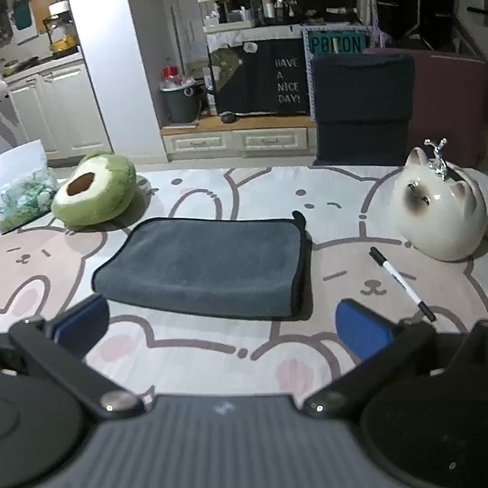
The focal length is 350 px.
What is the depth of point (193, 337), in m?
0.419
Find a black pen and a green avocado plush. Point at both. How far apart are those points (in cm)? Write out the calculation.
Black pen: at (377, 255), depth ~ 46.6 cm
Green avocado plush: at (99, 191), depth ~ 59.4 cm
Offset in the image plane ~ 45.1 cm
Depth offset = 59.4 - 46.6 = 12.8 cm
Straight-line distance = sqrt(offset in the image plane**2 + depth offset**2) = sqrt(45.1**2 + 12.8**2) = 46.9 cm
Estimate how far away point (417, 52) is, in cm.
145.6
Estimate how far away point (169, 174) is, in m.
0.759
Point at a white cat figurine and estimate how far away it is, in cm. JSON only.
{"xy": [437, 202], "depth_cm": 41.3}
